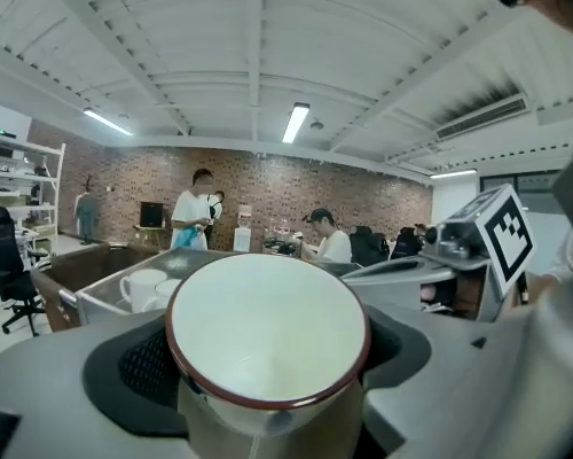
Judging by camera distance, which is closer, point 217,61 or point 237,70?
point 217,61

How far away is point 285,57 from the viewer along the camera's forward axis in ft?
4.440

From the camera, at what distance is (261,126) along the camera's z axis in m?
3.072

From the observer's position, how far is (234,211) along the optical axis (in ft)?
11.156

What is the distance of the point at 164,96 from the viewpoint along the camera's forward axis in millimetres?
1823

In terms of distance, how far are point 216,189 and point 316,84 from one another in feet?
8.554

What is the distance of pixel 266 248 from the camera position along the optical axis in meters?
3.306

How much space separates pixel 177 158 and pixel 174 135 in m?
0.532

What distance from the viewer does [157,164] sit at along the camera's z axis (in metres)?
2.961

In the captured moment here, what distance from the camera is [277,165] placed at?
3.485 meters

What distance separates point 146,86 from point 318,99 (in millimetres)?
2407

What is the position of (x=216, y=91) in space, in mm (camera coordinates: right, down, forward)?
(-968, -1993, 1912)

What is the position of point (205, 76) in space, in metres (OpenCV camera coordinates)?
(-0.975, -1.945, 1.561)

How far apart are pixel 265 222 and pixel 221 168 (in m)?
1.452

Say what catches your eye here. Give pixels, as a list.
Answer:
- cup (268,328)

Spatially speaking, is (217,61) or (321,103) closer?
(217,61)

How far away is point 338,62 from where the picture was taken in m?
1.370

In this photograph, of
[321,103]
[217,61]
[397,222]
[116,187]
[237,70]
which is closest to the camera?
[217,61]
